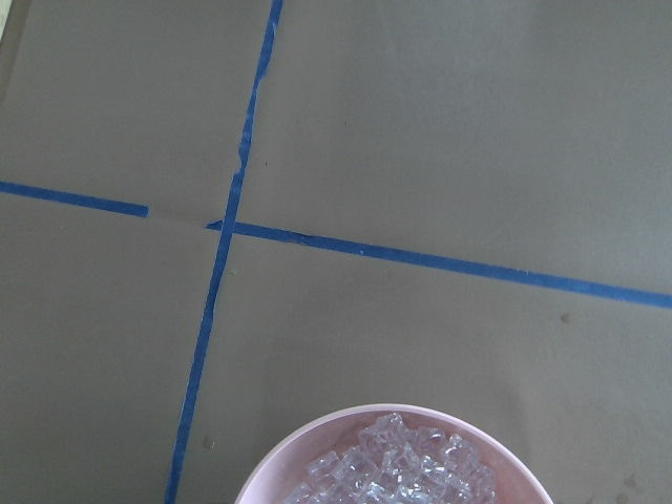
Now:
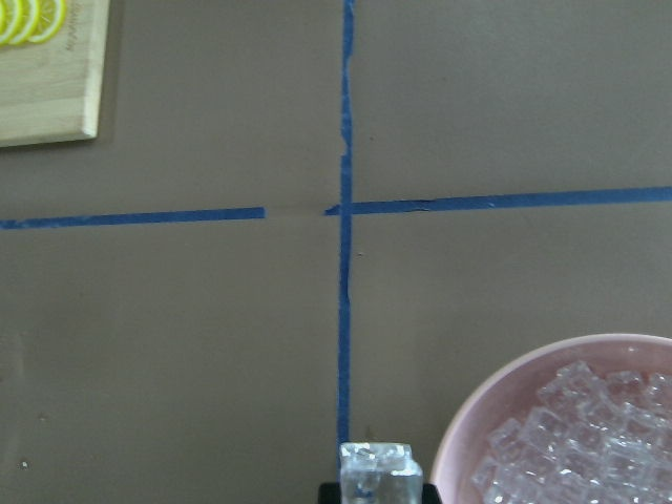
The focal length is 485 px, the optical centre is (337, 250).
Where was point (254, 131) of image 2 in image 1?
[154, 127]
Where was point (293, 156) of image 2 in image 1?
[187, 162]
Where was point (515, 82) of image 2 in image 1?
[405, 143]
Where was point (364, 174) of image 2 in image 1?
[252, 196]
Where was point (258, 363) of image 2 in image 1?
[113, 359]
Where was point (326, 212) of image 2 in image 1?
[208, 225]
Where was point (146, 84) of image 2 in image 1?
[51, 49]
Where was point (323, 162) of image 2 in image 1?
[216, 175]
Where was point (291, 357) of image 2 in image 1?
[146, 359]
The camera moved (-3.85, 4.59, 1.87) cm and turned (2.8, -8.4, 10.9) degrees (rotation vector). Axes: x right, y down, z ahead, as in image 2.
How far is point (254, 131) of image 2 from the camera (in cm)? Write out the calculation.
Same point in image 1: (154, 127)
Lens distortion: small
Corrected for the turn = (154, 127) rotated by (-2.8, 8.4, -10.9) degrees = (216, 185)
Disparity in y = 185 − 131 = 54 px
Pixels from centre = 185 − 250 = -65 px
Depth = (focal length × move down − pixels from centre × move ahead) ÷ disparity = (485 × 4.59 − (-65) × 1.87) ÷ 54 = (2226.15 − (-121.55)) ÷ 54 = 2347.7 ÷ 54 = 43.5 cm
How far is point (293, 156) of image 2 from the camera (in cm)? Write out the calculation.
Same point in image 1: (187, 162)
Lens distortion: small
Corrected for the turn = (187, 162) rotated by (-2.8, 8.4, -10.9) degrees = (251, 211)
Disparity in y = 211 − 156 = 55 px
Pixels from centre = 211 − 250 = -39 px
Depth = (focal length × move down − pixels from centre × move ahead) ÷ disparity = (485 × 4.59 − (-39) × 1.87) ÷ 55 = (2226.15 − (-72.93)) ÷ 55 = 2299.08 ÷ 55 = 41.8 cm
